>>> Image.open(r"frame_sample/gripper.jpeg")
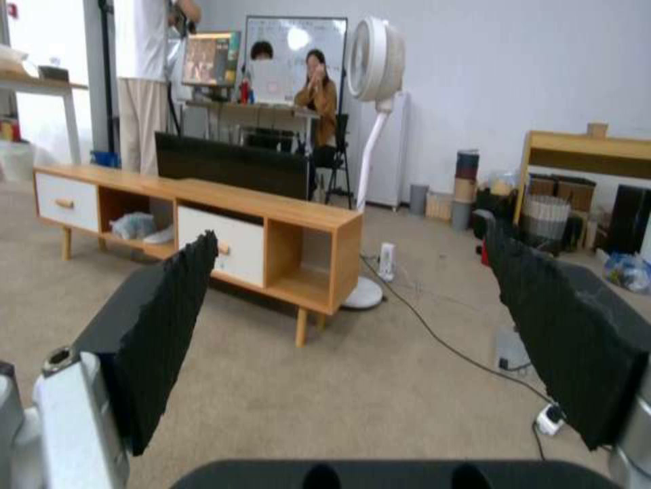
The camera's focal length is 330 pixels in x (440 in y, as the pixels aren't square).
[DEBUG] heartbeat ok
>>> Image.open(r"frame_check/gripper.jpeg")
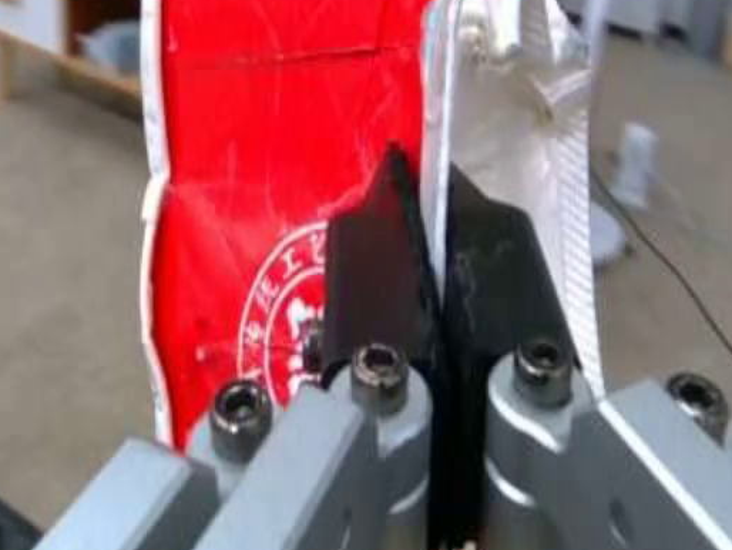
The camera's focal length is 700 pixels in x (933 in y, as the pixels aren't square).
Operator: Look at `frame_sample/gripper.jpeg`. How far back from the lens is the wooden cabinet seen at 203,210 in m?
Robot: It's 1.42 m away.
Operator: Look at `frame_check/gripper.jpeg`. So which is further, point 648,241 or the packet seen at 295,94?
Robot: Point 648,241, it's more distant.
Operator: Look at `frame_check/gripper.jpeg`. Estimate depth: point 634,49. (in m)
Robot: That's 3.55 m.
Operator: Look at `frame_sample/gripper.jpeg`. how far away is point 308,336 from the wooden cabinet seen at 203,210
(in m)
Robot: About 0.60 m, straight-line.
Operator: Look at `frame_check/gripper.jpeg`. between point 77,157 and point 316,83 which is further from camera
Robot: Probably point 77,157.
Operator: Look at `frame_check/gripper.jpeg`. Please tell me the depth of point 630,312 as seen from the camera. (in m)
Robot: The depth is 1.49 m.
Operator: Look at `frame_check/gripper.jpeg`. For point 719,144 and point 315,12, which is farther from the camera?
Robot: That's point 719,144.
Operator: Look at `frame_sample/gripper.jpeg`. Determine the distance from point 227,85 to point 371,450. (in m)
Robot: It comes to 2.57 m.
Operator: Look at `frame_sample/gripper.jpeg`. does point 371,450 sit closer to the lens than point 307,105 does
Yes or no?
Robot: yes
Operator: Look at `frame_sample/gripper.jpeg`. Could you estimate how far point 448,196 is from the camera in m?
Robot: It's 3.81 m away.
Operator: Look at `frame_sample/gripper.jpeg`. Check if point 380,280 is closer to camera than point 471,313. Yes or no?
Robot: no
